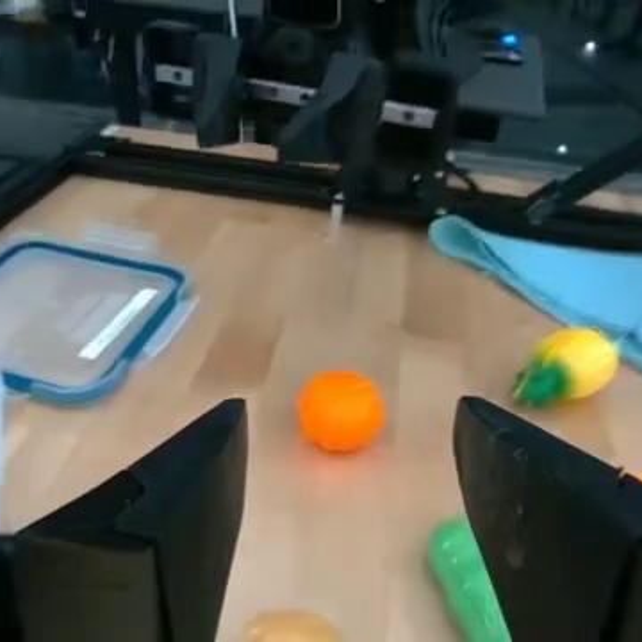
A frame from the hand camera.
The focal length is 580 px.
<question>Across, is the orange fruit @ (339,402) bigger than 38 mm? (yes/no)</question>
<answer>yes</answer>
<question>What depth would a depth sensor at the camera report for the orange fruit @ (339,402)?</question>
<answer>around 340 mm</answer>
